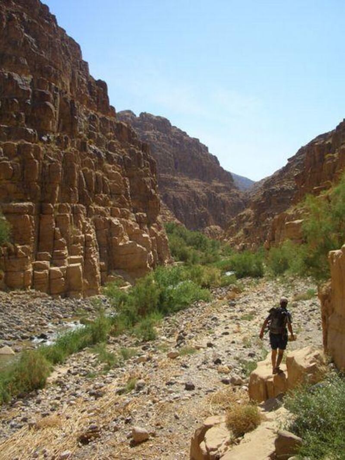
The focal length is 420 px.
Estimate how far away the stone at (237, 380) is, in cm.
950.0
